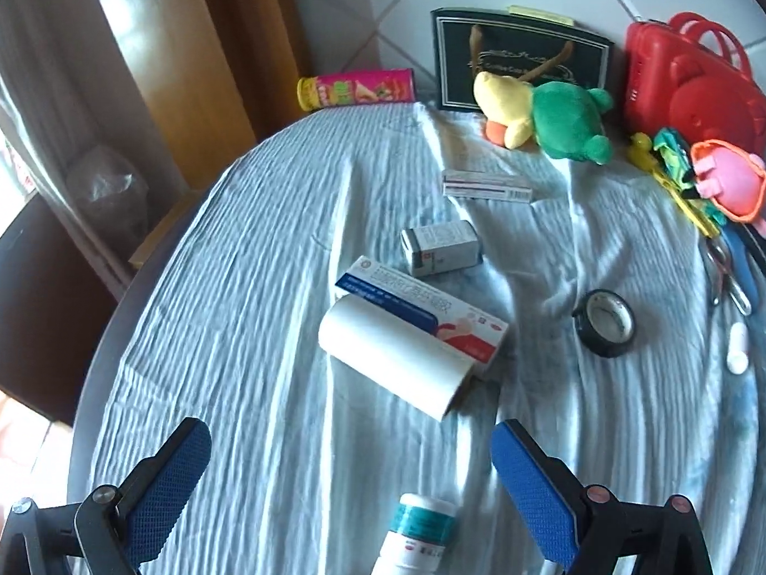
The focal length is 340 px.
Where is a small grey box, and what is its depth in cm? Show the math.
Location: (441, 248)
Edge pixels: (437, 223), (447, 272)
Span in the image = sqrt((447 - 437)^2 + (272 - 223)^2) = 50 px
True span: about 4.1 cm
Distance = focal length * true span / span in the image = 340 * 4.1 / 50 = 27.9 cm
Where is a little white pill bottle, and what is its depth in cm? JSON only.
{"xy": [413, 545], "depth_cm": 14.7}
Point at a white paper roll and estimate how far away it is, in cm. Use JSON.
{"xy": [395, 364], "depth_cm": 20.2}
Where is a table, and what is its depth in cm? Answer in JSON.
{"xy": [225, 331], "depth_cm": 28.5}
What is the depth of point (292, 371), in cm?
25.2
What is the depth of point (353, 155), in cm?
41.2
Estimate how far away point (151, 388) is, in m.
0.265
